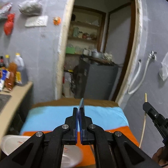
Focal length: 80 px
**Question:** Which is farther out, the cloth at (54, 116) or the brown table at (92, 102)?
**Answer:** The brown table is farther.

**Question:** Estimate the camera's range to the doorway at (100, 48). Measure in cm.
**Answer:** 178.9 cm from the camera.

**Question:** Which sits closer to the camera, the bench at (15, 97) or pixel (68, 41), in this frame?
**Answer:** Closer: the bench at (15, 97)

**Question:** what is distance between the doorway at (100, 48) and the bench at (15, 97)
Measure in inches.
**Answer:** About 73.2 in, straight-line.

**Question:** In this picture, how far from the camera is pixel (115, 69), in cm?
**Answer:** Approximately 119.4 cm.

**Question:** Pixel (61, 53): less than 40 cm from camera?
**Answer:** no

